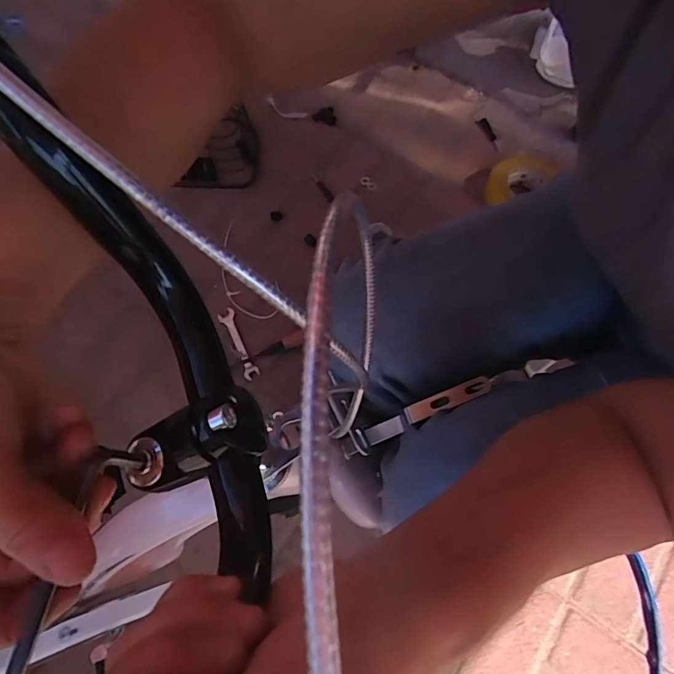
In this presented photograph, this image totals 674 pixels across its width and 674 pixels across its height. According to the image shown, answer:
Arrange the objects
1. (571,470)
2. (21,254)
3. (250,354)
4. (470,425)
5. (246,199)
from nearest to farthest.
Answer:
(21,254) < (571,470) < (470,425) < (250,354) < (246,199)

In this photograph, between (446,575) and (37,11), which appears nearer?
(446,575)

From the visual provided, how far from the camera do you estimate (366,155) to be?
3.268 feet

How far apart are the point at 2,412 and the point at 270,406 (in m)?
0.658

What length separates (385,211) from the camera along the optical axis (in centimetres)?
99.4

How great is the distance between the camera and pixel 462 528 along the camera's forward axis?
0.643 feet

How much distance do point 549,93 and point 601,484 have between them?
1.067 meters

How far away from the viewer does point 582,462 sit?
249 mm

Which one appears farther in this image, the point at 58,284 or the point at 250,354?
the point at 250,354

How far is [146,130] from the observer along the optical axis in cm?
24.7

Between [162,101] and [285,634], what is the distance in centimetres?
24.8

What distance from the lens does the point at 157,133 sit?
25.2 centimetres

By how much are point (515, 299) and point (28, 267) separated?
1.123ft

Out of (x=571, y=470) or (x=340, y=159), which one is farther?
(x=340, y=159)

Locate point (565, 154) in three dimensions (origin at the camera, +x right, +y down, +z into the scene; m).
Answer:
(0.480, -0.383, 0.984)

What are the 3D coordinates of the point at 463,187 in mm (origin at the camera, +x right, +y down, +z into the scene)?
(274, -324, 1016)

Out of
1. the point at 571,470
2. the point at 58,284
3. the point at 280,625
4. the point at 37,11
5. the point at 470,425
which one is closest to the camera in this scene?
the point at 280,625

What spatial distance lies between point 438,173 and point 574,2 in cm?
86.9

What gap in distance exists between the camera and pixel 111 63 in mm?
222

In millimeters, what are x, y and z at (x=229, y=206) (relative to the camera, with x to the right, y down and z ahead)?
(-213, -259, 928)

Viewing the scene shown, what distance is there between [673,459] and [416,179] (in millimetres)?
871

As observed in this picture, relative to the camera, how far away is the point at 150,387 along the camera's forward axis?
1.017 feet

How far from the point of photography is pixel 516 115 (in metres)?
1.061
